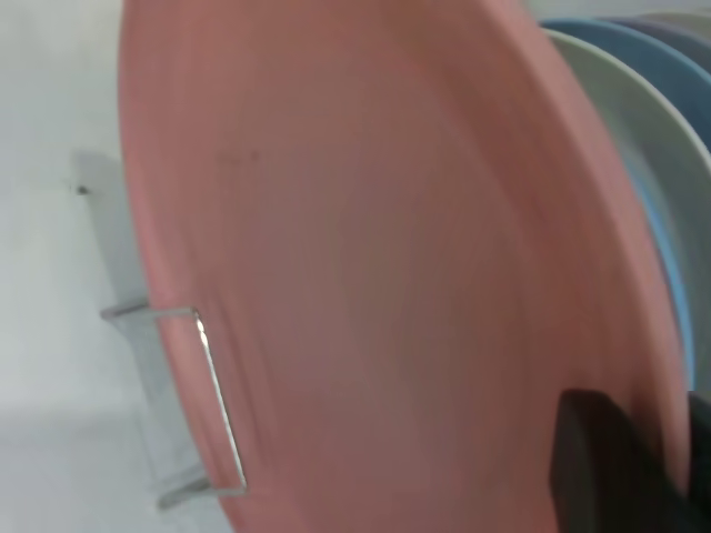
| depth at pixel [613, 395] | 11.8 cm |
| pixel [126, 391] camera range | 29.9 cm |
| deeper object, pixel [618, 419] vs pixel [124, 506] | pixel [124, 506] |
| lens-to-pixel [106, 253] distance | 30.7 cm |
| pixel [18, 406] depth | 27.8 cm |
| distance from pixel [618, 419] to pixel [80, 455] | 24.0 cm |
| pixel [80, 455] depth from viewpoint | 28.5 cm |
